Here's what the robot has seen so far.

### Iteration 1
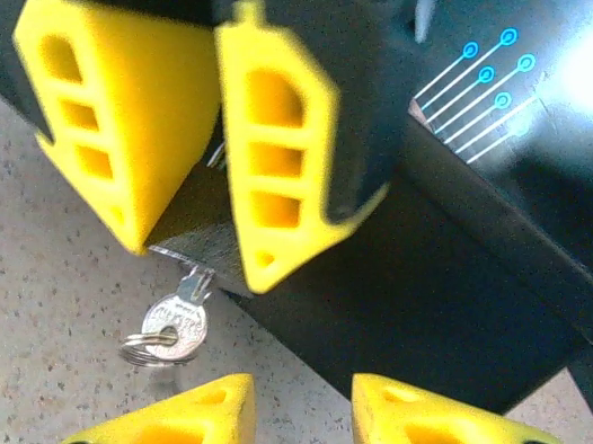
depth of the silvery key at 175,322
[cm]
11.1
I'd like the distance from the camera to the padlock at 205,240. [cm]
10.7

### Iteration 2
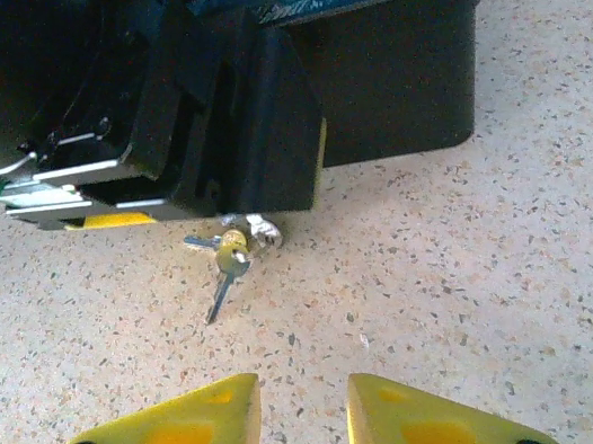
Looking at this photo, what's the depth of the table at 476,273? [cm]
17.6
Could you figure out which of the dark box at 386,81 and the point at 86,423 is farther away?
point at 86,423
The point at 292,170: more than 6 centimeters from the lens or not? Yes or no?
yes

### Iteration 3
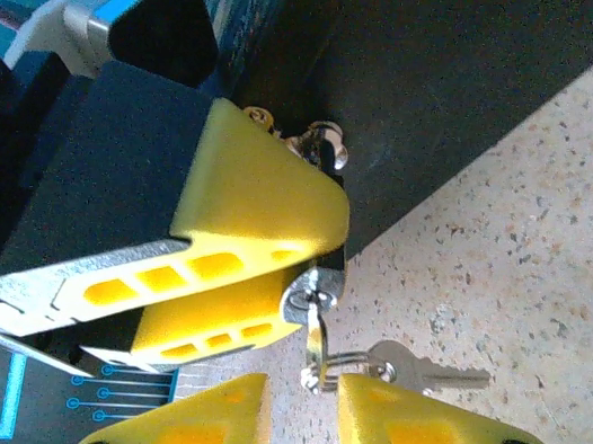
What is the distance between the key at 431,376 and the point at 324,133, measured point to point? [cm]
7.2
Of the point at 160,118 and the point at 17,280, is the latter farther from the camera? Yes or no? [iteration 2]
yes
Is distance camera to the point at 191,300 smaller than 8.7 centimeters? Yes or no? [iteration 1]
no
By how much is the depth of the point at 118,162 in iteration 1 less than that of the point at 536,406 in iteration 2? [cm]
5.1
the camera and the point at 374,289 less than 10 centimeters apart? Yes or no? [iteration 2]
no
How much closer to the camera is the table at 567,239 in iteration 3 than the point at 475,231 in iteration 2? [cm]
7.0
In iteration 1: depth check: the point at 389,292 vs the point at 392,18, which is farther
point at 389,292
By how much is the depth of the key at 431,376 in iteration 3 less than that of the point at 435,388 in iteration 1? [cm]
4.8
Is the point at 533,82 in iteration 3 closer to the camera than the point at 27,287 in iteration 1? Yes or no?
yes
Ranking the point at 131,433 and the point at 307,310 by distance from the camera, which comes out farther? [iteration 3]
point at 307,310
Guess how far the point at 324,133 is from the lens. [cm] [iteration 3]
12.9
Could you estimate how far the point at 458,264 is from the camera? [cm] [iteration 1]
14.3
